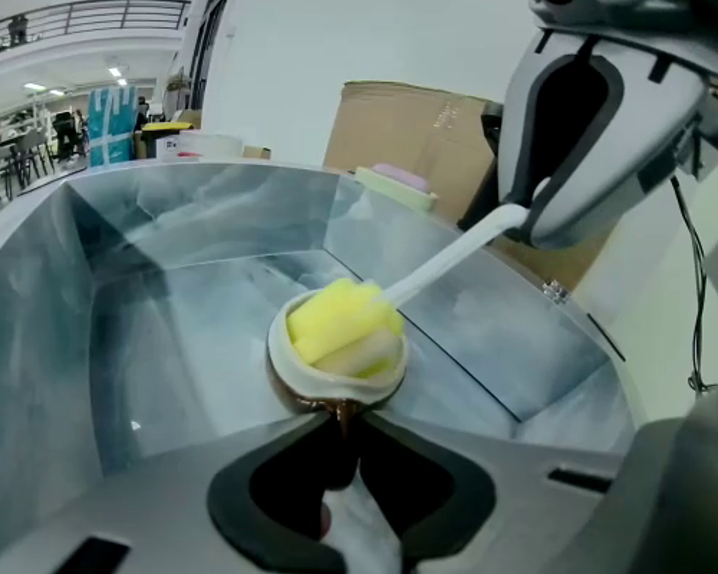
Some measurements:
depth of the white brush shaft at (454, 254)
(Unit: centimeters)
Answer:
around 9.5 cm
Is the spot at (418, 135) less than 26 cm away from where the picture was taken? Return a boolean.
Answer:
false
Distance of the spot at (349, 273) from the lens? (Unit: centimeters)
Answer:
around 34.8 cm
Is the spot at (402, 164) less than 100 cm away from where the picture was taken? Return a boolean.
Answer:
true
What is the distance between the camera and the spot at (353, 319)? (Unit: centimeters)
Answer:
around 11.7 cm
the depth at the spot at (477, 356)? (Unit: centimeters)
Answer:
around 23.6 cm
How far is the spot at (537, 358) from where the picture was taken? (Unit: centimeters)
Answer:
around 18.6 cm
